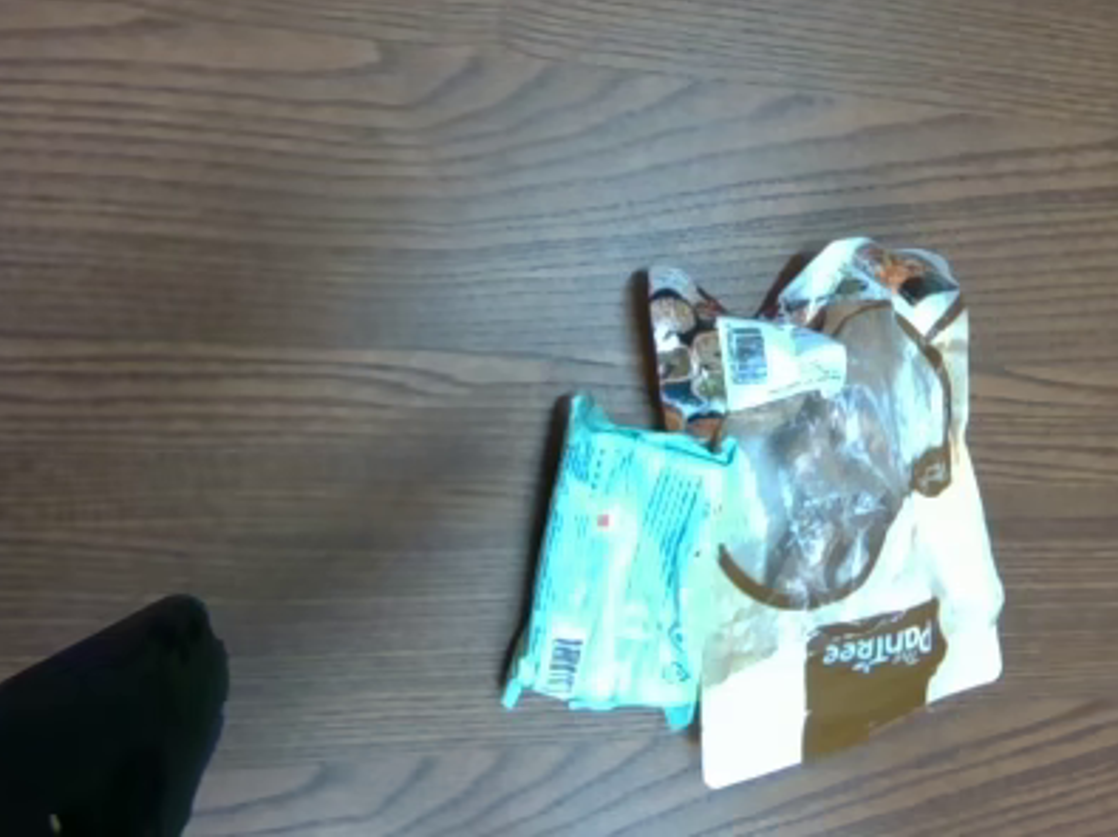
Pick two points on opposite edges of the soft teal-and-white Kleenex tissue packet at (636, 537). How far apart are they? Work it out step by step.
Actual size ≈ 11.4 cm
Opposite edges: (598, 708), (661, 432)
Apparent size = √((661 − 598)² + (708 − 432)²) = 283 px
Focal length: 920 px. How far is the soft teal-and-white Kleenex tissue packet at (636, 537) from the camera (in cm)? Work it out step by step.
Distance from the camera = focal length × actual size / apparent size = 920 × 11.4 / 283 = 37.1 cm
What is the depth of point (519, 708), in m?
0.38
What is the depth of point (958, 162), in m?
0.43
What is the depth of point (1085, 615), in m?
0.45
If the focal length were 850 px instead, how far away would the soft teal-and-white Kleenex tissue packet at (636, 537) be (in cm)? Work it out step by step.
Distance from the camera = focal length × actual size / apparent size = 850 × 11.4 / 283 = 34.2 cm
